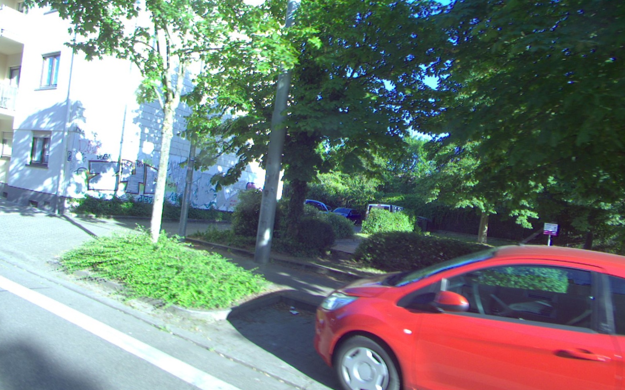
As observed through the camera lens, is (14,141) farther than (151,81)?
Yes

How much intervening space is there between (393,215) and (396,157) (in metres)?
12.3

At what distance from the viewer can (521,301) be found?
4006mm

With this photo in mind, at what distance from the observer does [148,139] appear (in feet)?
49.8

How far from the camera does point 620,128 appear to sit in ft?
20.3

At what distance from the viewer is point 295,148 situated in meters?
8.98

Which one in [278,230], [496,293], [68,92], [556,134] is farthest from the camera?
[68,92]

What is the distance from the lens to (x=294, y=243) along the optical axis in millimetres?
9609

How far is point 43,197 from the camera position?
13.4 metres

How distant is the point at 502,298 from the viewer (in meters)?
4.08

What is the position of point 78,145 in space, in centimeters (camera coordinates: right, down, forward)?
(-791, -160, 1287)

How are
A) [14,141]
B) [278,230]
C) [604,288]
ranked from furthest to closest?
[14,141] > [278,230] > [604,288]

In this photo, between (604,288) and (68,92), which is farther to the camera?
(68,92)

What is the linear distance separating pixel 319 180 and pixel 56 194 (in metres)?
9.17

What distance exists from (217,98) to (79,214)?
7371 mm

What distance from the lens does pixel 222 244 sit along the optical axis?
30.8 feet

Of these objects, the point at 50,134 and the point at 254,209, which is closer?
the point at 254,209

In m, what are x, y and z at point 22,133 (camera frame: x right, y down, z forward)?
(-11.01, -2.26, 14.38)

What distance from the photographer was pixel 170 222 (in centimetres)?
1515

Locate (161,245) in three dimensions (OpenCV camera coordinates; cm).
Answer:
(-237, 76, 600)

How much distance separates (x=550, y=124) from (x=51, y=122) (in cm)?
1475

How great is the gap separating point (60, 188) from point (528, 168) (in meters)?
13.5

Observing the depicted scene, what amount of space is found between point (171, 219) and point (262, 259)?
8965mm
